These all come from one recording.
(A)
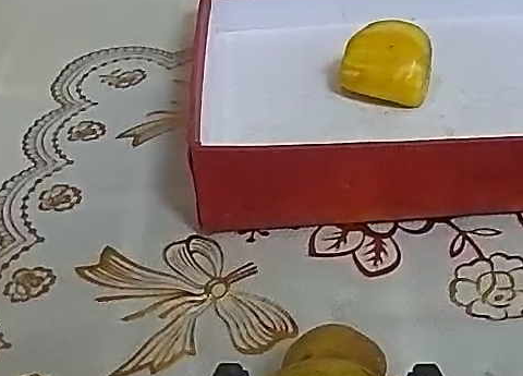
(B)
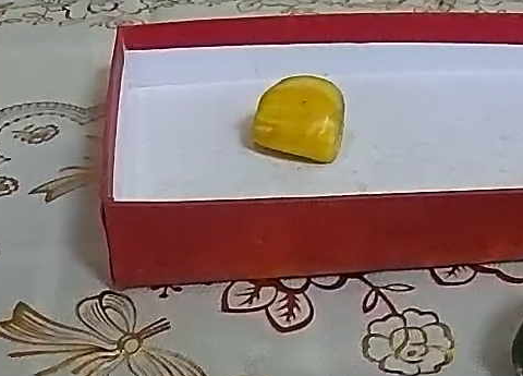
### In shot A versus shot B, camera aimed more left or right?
Left

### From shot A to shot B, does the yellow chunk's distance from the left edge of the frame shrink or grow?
Shrink

